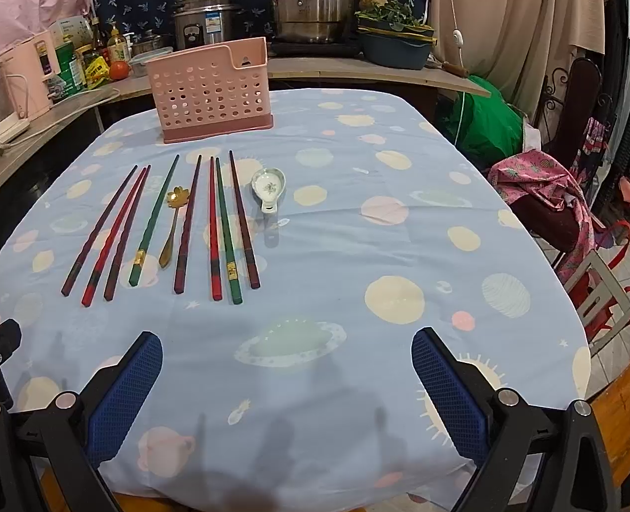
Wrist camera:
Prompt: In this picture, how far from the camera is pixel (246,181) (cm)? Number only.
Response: 34.8

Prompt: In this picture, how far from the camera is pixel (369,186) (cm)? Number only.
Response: 33.8

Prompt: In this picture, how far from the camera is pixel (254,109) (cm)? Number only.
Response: 43.5

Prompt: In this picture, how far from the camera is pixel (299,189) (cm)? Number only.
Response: 33.4

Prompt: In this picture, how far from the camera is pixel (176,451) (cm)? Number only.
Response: 14.7

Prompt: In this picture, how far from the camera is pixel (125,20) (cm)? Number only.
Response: 87.1

